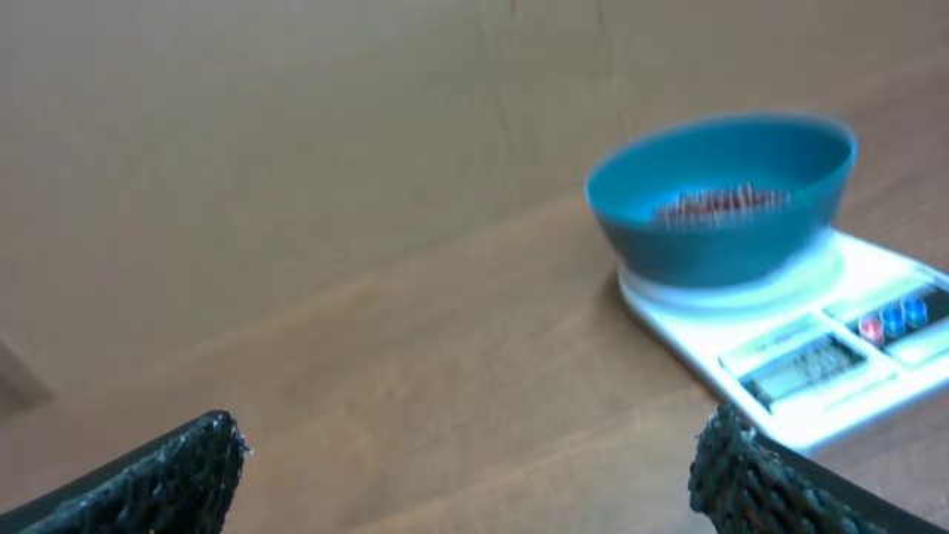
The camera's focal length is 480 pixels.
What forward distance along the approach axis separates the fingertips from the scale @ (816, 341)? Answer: 15.8 centimetres.
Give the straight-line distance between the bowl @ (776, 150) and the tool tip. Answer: 36.8 centimetres.
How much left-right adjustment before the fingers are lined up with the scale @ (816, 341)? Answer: Right by 19.6 centimetres.
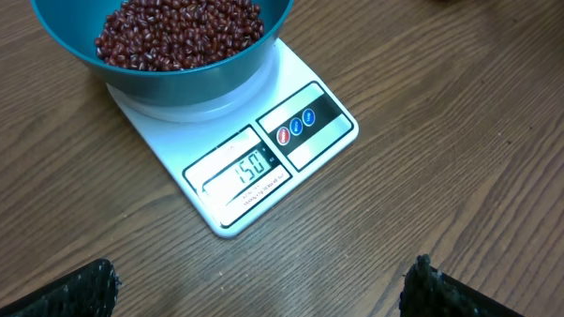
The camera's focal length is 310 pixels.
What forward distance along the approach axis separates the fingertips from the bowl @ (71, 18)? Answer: 16.1 centimetres.
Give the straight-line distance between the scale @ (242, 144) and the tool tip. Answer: 15.8 centimetres.
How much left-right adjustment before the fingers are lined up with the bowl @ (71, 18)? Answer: Left by 13.3 centimetres.
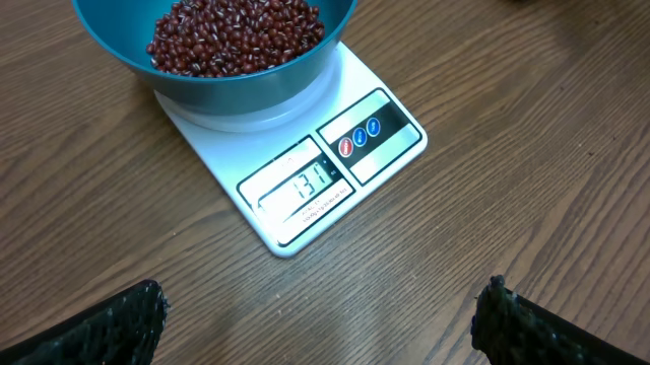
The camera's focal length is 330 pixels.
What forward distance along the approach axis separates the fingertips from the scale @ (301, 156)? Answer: 15.6 centimetres.
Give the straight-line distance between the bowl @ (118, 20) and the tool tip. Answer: 22.2 centimetres.
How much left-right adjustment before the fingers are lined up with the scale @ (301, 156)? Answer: Left by 1.8 centimetres.
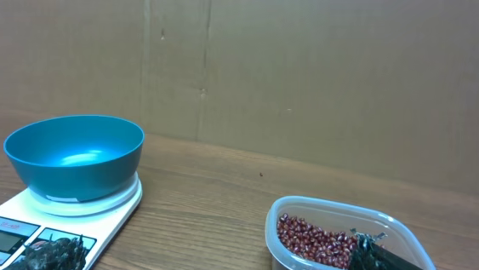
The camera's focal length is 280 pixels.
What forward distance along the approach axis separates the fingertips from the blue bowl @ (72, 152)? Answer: 31.5 centimetres.
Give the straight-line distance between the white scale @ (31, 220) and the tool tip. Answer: 32.7 centimetres.
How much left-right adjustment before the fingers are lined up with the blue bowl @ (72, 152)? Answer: Left by 22.9 centimetres.
